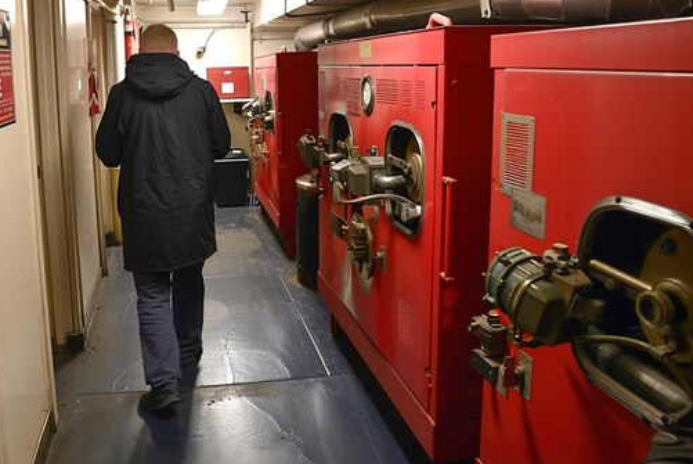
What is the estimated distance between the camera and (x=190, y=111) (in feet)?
10.7

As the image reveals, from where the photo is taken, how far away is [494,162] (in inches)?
77.2

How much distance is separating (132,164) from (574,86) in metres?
2.24

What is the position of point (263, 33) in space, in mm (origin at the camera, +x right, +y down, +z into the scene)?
(-1006, -2398, 8658)

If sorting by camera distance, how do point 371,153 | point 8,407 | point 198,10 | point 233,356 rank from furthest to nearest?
1. point 198,10
2. point 233,356
3. point 371,153
4. point 8,407

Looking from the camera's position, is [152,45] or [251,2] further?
[251,2]

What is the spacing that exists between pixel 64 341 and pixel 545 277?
318 centimetres

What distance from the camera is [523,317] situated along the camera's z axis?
1.47 meters

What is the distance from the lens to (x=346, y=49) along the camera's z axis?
11.2ft

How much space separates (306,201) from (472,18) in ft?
6.48

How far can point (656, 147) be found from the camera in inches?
50.5

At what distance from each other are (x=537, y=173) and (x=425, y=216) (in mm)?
815

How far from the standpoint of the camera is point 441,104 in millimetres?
2290

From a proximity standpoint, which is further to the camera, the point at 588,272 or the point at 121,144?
the point at 121,144

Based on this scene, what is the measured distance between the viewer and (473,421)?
2555 mm

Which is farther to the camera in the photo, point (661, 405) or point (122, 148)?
point (122, 148)

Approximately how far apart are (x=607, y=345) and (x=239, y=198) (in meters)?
6.81

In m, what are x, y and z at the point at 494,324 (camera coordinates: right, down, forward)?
(0.39, 0.24, 1.86)

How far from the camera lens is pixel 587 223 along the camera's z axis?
1486 millimetres

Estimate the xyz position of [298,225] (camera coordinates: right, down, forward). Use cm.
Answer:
(-34, -5, 503)

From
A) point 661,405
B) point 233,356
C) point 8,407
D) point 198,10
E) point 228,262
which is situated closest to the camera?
point 661,405

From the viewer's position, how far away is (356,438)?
3.04 meters

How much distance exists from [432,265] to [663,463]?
129 cm
